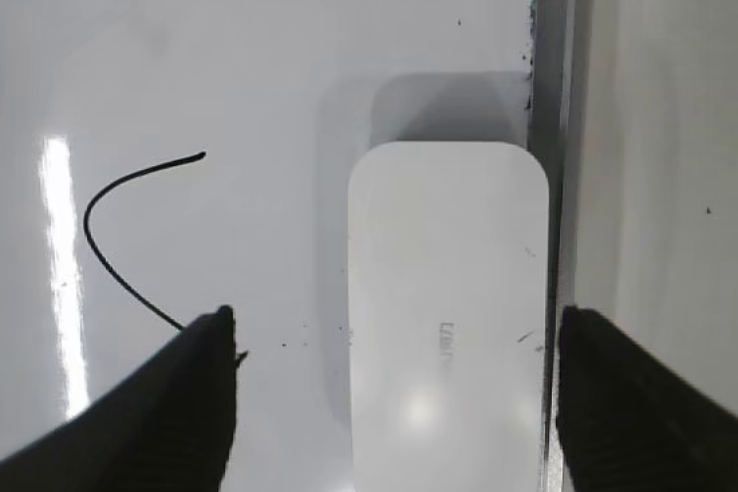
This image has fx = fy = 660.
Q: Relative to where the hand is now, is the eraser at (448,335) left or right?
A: Right.
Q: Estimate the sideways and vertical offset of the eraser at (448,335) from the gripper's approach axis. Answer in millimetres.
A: Right 18mm / down 46mm.
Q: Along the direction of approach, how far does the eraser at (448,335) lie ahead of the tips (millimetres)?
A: 71mm.
